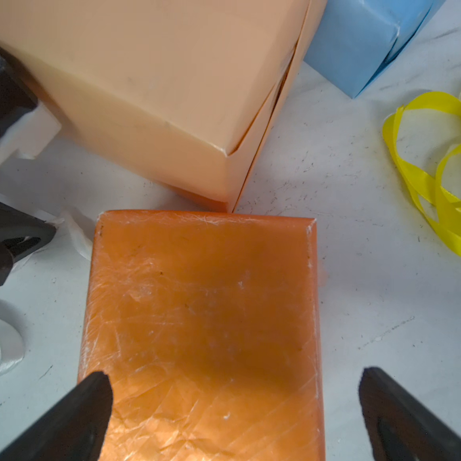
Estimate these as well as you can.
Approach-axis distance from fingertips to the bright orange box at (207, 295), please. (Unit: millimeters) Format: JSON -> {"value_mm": 55}
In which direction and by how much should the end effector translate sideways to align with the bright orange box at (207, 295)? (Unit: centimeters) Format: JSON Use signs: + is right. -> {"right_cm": -1.5}
